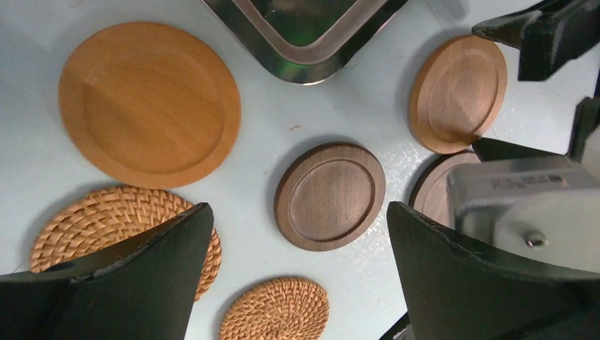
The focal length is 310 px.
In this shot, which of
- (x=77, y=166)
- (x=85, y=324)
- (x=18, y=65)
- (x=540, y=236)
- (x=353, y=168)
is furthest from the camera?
(x=353, y=168)

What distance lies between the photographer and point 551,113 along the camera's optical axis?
28.5 cm

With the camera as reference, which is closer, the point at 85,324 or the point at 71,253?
the point at 85,324

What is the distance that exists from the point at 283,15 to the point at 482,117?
0.184 m

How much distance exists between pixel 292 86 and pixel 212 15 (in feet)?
0.195

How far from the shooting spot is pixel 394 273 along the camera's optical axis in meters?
0.295

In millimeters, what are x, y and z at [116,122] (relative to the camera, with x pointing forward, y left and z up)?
(161, 99, 26)

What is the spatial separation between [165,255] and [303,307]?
19.1cm

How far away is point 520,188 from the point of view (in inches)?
3.97

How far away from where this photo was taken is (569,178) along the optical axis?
0.102 metres

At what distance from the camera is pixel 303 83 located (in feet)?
0.598

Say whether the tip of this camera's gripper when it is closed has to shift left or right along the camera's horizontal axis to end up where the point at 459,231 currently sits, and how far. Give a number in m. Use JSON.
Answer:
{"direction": "right", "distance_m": 0.055}

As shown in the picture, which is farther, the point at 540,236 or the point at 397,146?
the point at 397,146

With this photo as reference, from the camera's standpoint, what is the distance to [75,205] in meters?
0.170

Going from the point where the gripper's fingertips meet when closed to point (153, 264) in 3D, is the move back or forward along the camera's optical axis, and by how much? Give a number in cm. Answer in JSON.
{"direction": "back", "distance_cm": 5.8}

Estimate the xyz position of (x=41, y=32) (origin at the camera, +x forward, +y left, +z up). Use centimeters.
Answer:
(14.1, 12.2, 6.4)

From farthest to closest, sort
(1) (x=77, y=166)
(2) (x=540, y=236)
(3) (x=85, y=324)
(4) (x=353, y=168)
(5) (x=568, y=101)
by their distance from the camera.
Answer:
(5) (x=568, y=101) > (4) (x=353, y=168) > (1) (x=77, y=166) > (2) (x=540, y=236) > (3) (x=85, y=324)

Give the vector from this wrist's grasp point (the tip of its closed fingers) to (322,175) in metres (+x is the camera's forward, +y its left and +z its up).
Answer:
(0.069, -0.016, 0.016)

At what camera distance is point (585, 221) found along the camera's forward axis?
9.1 cm

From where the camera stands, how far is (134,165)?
0.172 meters

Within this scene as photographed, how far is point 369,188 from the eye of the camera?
23.7cm

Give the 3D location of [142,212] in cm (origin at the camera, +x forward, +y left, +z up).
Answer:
(18.5, 9.7, -2.6)

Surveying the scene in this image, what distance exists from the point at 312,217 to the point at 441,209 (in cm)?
12.5

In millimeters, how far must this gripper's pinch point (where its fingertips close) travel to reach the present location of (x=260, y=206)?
72

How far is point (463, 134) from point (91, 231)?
27.4cm

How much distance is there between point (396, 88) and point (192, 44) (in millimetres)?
138

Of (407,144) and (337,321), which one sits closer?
(407,144)
